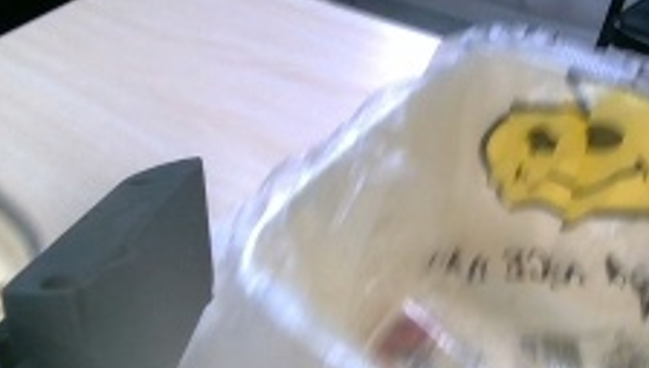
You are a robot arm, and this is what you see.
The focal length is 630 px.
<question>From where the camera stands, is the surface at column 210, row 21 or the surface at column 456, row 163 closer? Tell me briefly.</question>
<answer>The surface at column 456, row 163 is closest.</answer>
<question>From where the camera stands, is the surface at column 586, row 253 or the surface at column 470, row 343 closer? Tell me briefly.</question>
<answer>The surface at column 586, row 253 is closest.</answer>
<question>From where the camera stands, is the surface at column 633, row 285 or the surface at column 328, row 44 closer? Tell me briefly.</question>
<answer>The surface at column 633, row 285 is closest.</answer>
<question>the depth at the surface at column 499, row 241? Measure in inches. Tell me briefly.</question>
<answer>12.7 inches, roughly.</answer>
